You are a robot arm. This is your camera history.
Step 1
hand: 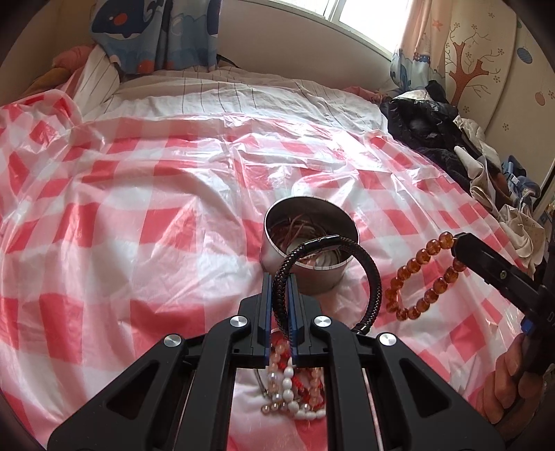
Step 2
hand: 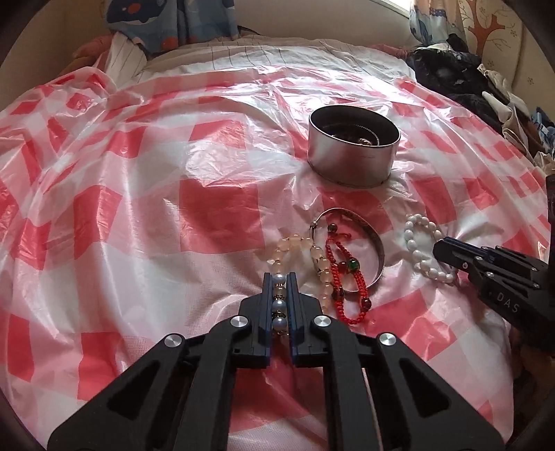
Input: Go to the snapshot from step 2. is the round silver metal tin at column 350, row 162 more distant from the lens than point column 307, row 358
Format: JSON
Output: {"value": true}
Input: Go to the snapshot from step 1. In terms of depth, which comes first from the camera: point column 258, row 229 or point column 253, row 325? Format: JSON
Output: {"value": "point column 253, row 325"}
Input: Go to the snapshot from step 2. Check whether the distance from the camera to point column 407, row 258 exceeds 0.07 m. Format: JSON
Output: {"value": true}
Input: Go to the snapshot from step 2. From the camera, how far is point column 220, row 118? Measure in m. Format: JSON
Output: {"value_m": 0.217}
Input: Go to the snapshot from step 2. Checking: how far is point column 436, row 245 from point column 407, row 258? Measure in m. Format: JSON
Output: {"value_m": 0.031}
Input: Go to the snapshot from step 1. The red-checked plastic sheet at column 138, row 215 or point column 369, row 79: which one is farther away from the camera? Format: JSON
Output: {"value": "point column 369, row 79"}
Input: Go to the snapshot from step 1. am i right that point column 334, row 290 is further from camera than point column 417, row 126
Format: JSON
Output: {"value": false}
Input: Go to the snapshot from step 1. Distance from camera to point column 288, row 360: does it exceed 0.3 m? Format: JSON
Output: {"value": false}
